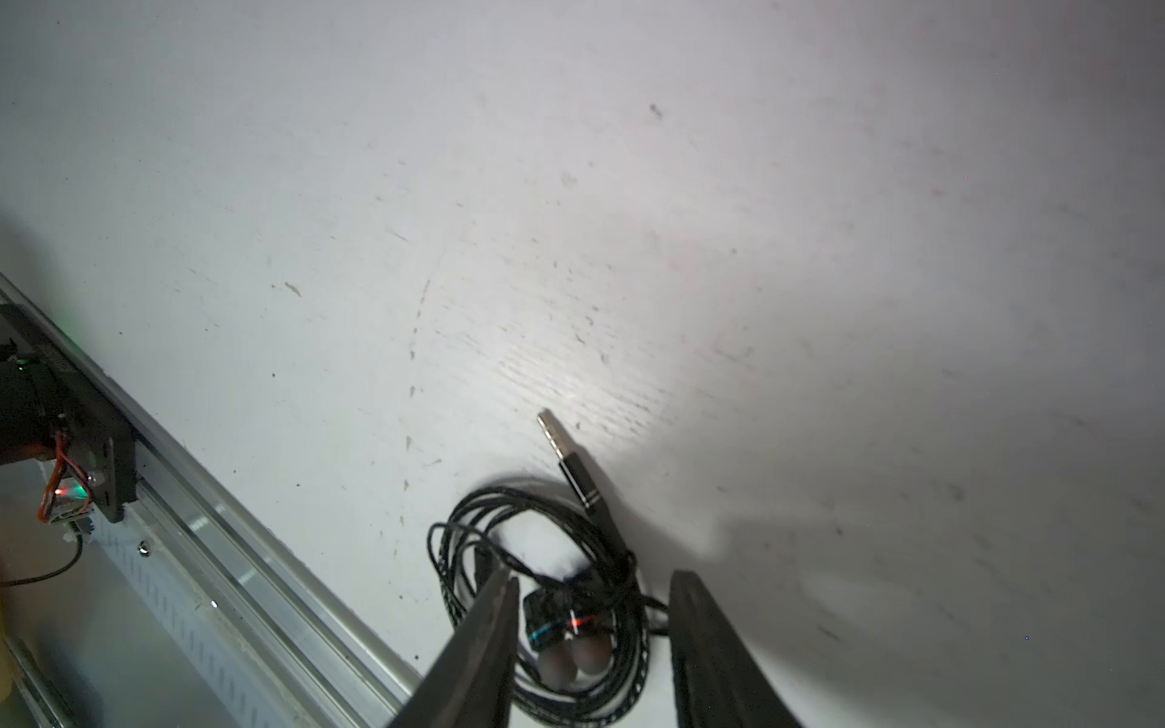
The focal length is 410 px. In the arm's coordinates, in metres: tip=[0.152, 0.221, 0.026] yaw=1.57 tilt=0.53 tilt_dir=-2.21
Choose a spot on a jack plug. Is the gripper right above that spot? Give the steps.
Jack plug: pixel (571, 456)
Spot straight below the gripper: (613, 555)
Offset right in the image ≈ -0.015 m
Offset up in the image ≈ 0.022 m
Image right, in the arm's axes = (cos(yaw), sin(yaw)) = (cos(1.57), sin(1.57)) = (0.001, 1.000)
Image up, in the arm's axes = (-sin(yaw), cos(yaw)) = (-1.000, 0.001)
Move = offset right × image right + offset up × image up = -0.015 × (0.001, 1.000) + 0.022 × (-1.000, 0.001) = (-0.022, -0.015) m
Target = tip + move = (0.152, 0.221) + (-0.022, -0.015) = (0.130, 0.206) m
Distance to move = √((-0.022)² + (-0.015)²) = 0.027 m
Lined up (within 0.02 m)? 0.027 ≥ 0.02, so no
